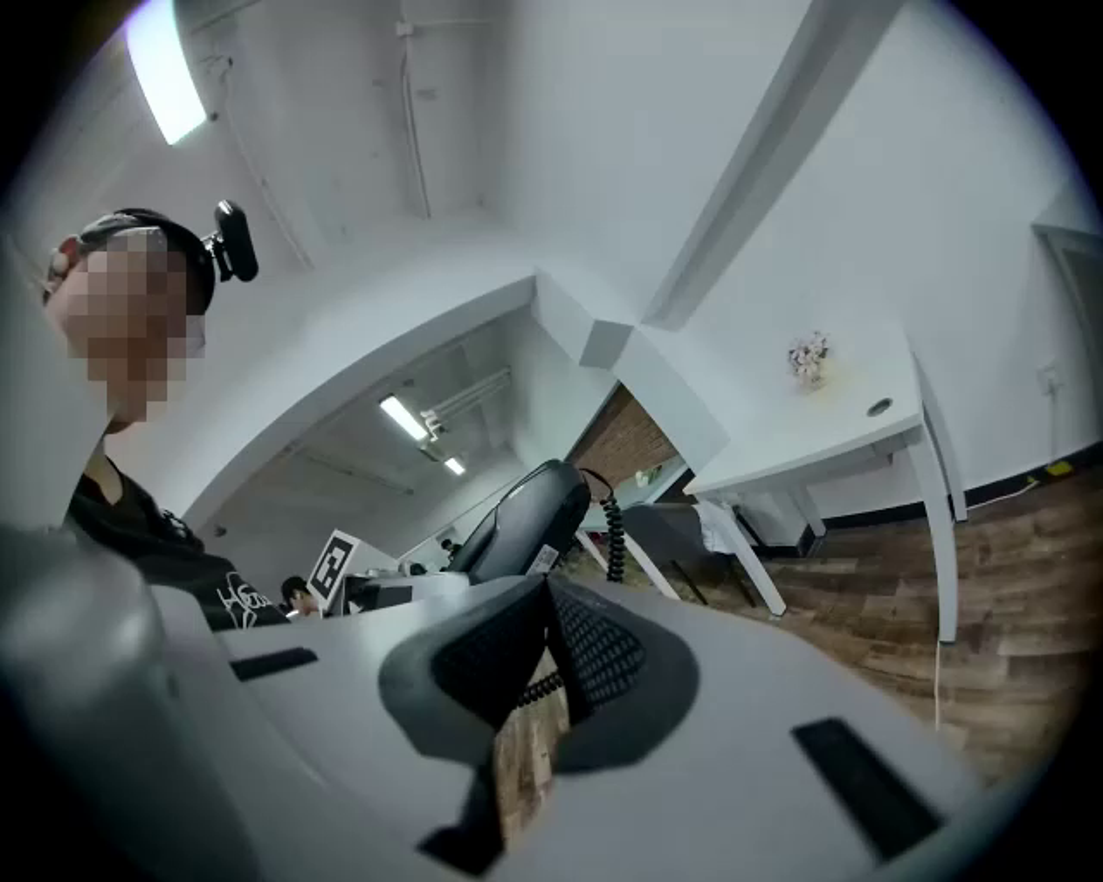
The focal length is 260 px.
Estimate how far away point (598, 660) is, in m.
0.072
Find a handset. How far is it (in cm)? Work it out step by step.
Location: (526, 517)
Edge pixels: (498, 505), (555, 555)
Span in pixels = √((555 - 498)² + (555 - 505)²) = 76 px
Actual span ≈ 5.3 cm
Depth = focal length × actual span / span in pixels = 260 × 5.3 / 76 = 18.1 cm
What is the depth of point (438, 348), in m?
2.699
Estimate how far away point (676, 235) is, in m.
0.784
